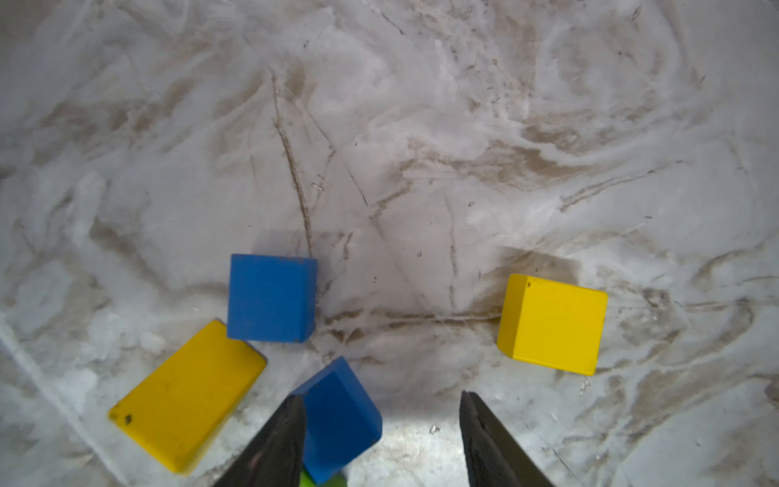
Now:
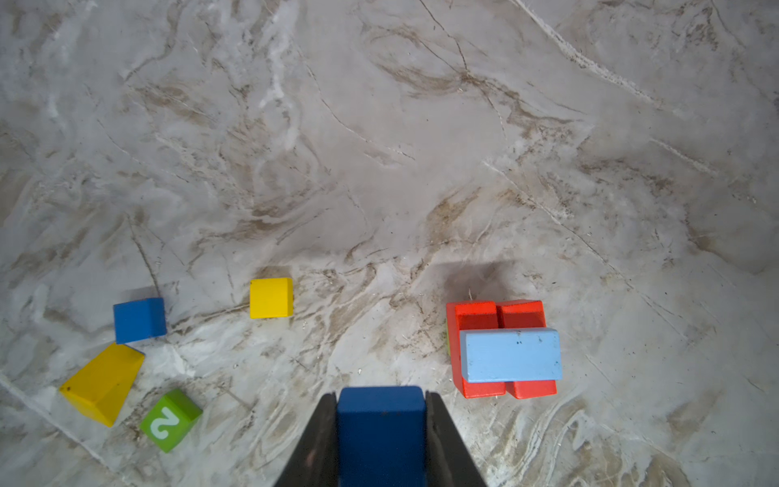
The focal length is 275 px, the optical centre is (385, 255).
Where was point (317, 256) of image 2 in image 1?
[637, 257]
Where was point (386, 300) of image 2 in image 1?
[763, 384]
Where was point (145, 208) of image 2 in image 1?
[309, 69]
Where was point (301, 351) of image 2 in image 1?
[567, 435]
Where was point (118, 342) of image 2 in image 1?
[231, 334]
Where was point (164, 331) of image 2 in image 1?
[311, 327]
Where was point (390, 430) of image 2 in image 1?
moved
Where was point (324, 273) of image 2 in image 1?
[645, 294]
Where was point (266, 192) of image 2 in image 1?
[558, 95]
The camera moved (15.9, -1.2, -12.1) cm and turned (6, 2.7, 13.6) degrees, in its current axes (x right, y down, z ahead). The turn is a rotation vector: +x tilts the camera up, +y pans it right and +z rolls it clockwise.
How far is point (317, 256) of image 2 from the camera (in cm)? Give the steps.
Same point in image 1: (637, 257)
Lens distortion: small
Without the rotation = (637, 257) rotated by (-6, -2.7, -13.6) degrees = (610, 230)
Parallax in x = 610 - 317 = 293 px
Pixels from centre = 610 - 385 = 225 px
Depth = (focal length × move right - pixels from centre × move ahead) / parallax = (275 × 15.9 - 225 × (-12.1)) / 293 = (4372.5 - (-2722.5)) / 293 = 7095 / 293 = 24.2 cm
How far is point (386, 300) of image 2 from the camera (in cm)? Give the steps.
Same point in image 1: (763, 384)
Lens distortion: small, but non-square pixels can throw off triangulation
Depth by eye ≈ 23.8 cm
